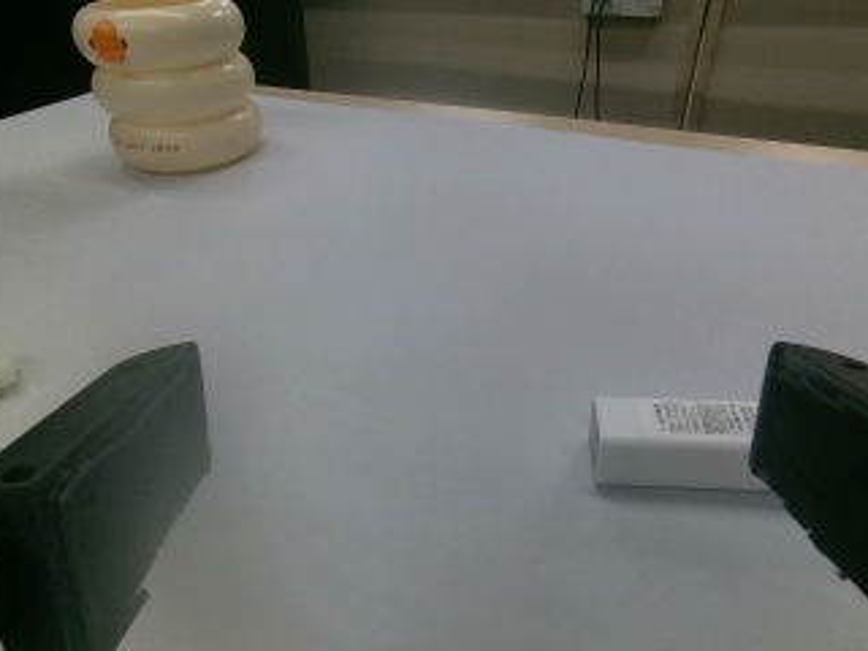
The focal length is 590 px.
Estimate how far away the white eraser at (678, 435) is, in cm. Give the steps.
True size ≈ 2.3 cm
Endpoints: (677, 488), (680, 404)
Apparent size = √((680 - 677)² + (488 - 404)²) = 84 px
Depth = focal length · true size / apparent size = 590 · 2.3 / 84 = 16.2 cm
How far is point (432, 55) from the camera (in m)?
1.50
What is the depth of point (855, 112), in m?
1.25
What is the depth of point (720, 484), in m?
0.16
